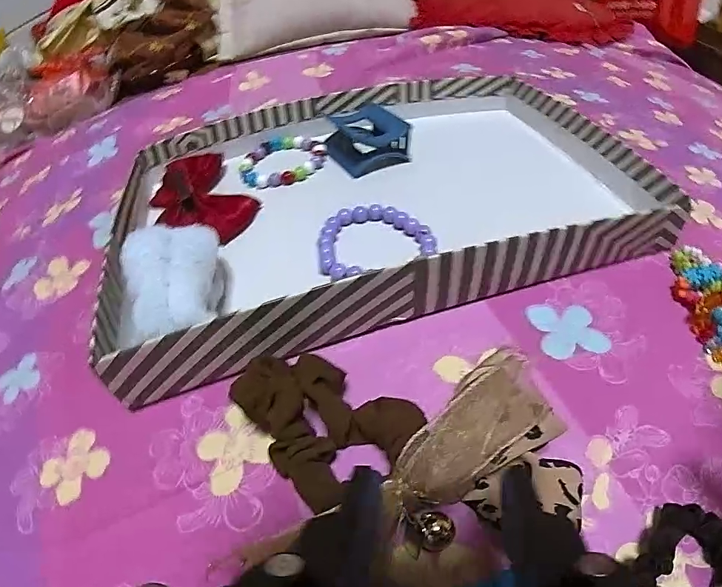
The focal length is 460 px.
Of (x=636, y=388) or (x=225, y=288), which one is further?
(x=225, y=288)

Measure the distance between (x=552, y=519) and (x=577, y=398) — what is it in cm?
10.5

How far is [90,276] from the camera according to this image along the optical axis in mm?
275

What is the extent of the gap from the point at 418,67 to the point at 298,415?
0.475 meters

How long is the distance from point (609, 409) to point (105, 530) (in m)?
0.224

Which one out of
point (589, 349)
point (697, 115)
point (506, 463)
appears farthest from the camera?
point (697, 115)

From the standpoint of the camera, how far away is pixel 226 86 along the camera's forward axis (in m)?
0.530

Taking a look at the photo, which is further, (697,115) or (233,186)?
(697,115)

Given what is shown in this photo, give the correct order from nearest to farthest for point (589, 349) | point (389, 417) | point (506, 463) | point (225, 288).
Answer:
point (506, 463), point (389, 417), point (589, 349), point (225, 288)

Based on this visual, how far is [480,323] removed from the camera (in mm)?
209

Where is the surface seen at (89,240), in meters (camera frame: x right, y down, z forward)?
(-0.213, -0.048, 0.308)

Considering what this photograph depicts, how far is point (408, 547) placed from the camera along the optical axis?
13.9 cm

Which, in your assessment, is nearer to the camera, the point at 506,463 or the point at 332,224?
the point at 506,463

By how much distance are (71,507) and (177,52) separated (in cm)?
80.7

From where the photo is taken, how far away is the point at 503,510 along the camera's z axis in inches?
3.74

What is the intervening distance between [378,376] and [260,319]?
5.6 cm

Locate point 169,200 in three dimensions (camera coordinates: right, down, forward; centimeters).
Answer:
(-14.1, -7.1, 30.9)

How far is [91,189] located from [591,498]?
1.500ft

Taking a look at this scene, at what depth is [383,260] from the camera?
0.802 feet

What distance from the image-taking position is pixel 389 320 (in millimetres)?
207

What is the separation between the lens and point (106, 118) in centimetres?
55.1

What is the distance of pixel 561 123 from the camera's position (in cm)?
32.3

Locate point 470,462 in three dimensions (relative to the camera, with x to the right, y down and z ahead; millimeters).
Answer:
(32, 50, 126)
